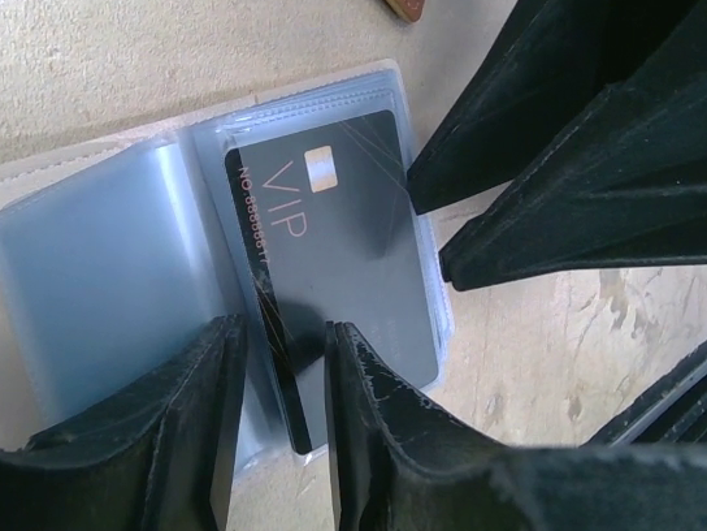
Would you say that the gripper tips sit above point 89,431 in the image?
Yes.
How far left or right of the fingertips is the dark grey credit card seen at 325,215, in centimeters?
1.1 cm to the right, roughly.
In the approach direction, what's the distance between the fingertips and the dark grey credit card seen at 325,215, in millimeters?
About 23 mm.
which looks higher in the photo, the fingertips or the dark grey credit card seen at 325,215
In the photo, the dark grey credit card seen at 325,215 appears higher than the fingertips.
